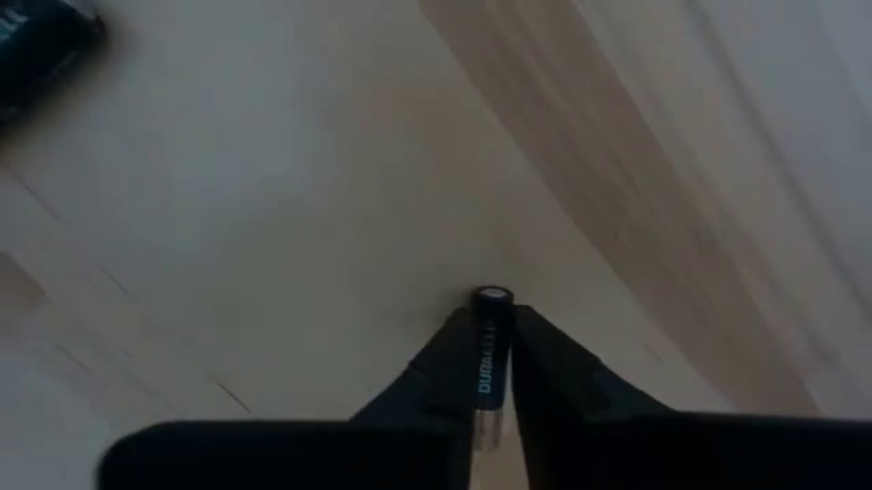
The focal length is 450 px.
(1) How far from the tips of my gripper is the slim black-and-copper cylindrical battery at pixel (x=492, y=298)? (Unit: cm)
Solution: 0.7 centimetres
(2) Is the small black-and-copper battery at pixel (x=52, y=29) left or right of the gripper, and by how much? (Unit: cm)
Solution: Left by 8.3 centimetres
